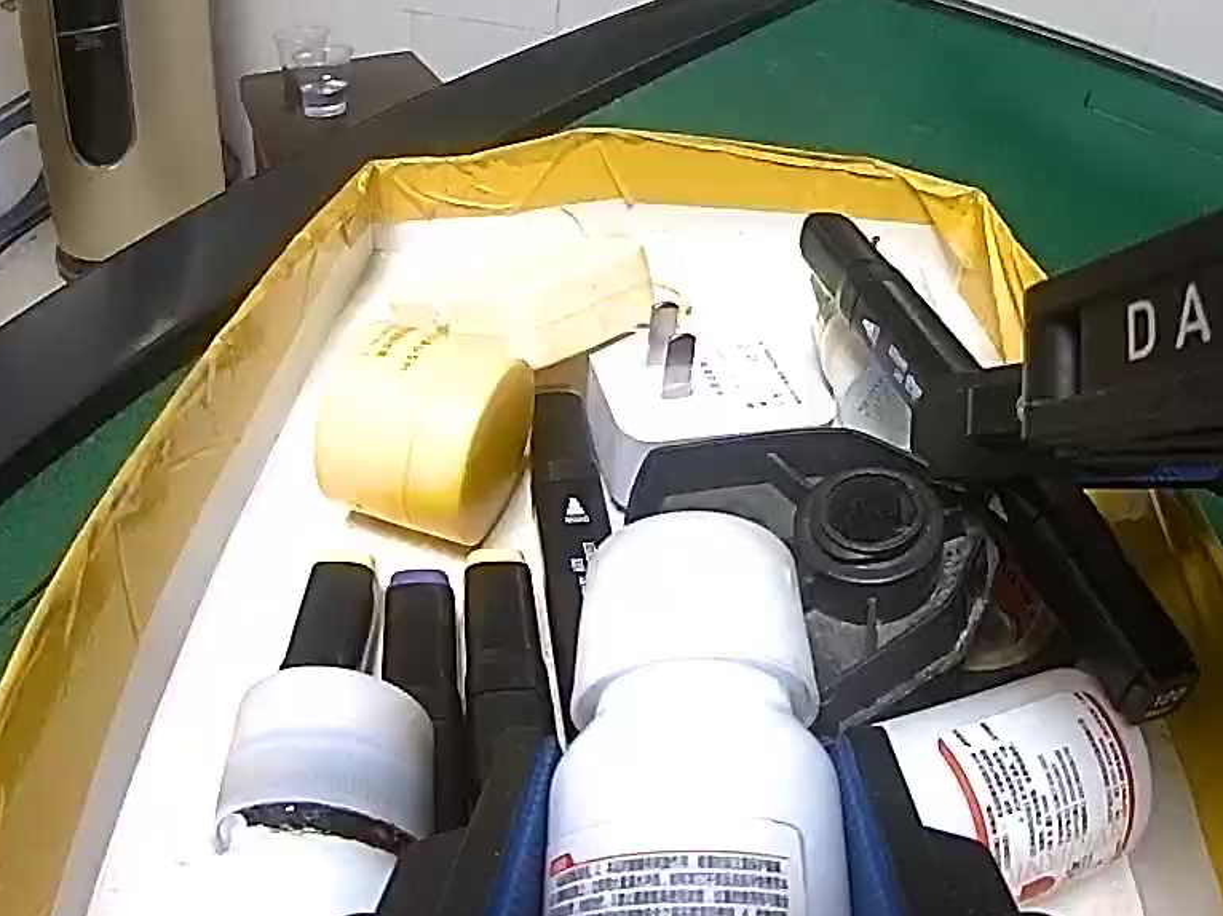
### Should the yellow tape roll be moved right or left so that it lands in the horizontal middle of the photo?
right

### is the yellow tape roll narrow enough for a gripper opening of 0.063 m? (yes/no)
yes

